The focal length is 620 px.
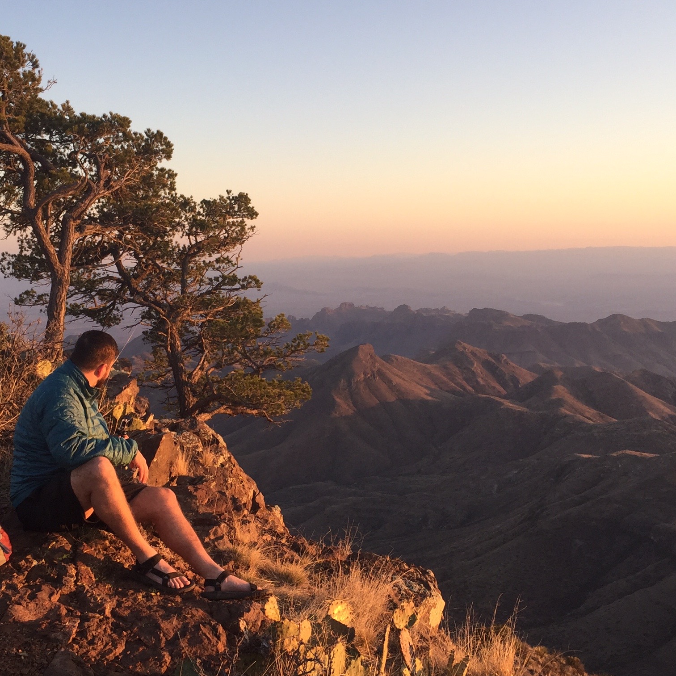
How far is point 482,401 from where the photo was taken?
6889 centimetres

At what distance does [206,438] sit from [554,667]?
224 inches

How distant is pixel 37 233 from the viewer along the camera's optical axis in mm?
11602

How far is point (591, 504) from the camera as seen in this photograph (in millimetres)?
38648

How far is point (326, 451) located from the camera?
218ft

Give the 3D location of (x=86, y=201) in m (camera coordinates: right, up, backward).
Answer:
(-4.99, 2.69, -12.10)

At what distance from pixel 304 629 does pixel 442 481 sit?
5312 centimetres

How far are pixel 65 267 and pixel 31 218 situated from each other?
1081 millimetres

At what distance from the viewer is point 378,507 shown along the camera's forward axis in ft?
157

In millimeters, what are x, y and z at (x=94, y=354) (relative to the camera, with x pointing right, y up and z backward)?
(-1465, -98, -3607)

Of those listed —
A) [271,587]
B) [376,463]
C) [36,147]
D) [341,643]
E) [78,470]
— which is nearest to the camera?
[341,643]

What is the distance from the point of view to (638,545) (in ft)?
115

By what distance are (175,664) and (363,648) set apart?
4.05 ft

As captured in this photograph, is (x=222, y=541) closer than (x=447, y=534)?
Yes

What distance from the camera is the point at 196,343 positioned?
49.2 ft

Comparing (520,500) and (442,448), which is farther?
(442,448)

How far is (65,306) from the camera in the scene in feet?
42.1

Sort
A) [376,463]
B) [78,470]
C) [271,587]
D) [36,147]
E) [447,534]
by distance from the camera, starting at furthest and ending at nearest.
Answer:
[376,463] > [447,534] > [36,147] > [271,587] > [78,470]

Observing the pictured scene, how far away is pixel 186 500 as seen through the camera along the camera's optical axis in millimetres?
5665

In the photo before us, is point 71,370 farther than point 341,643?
Yes

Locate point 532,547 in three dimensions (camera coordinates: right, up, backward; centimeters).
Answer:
(1106, -1202, -3554)

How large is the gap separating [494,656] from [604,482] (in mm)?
41692

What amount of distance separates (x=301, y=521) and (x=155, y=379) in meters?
33.2
